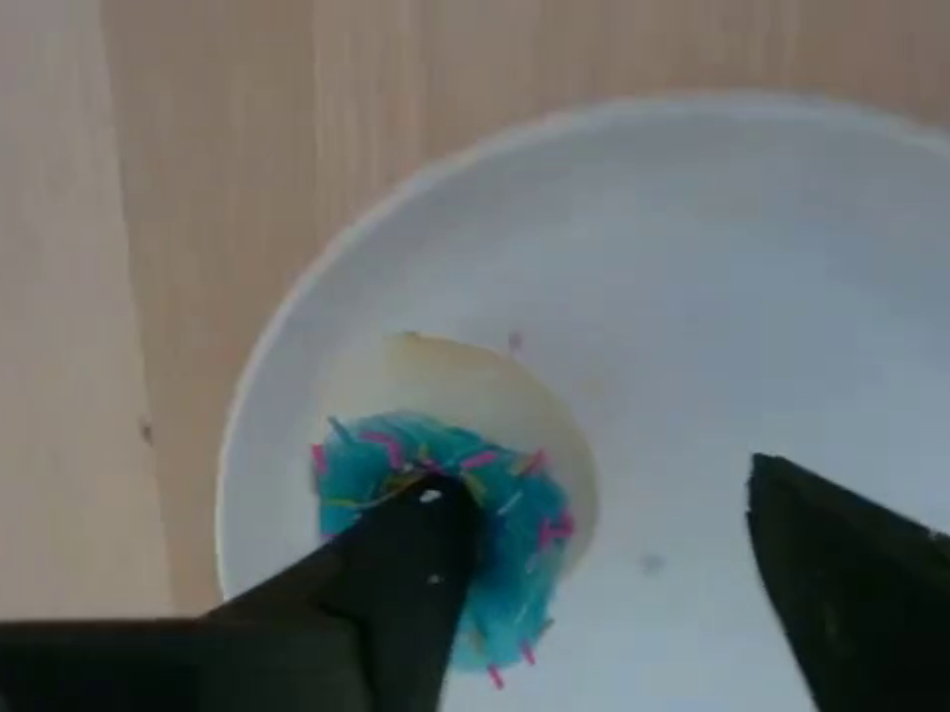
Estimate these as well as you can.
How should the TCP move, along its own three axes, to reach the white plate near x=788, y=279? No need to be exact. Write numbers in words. Right by four centimetres, then up by three centimetres, then forward by two centimetres
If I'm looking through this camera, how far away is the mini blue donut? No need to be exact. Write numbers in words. Thirteen centimetres
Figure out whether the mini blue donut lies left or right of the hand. Left
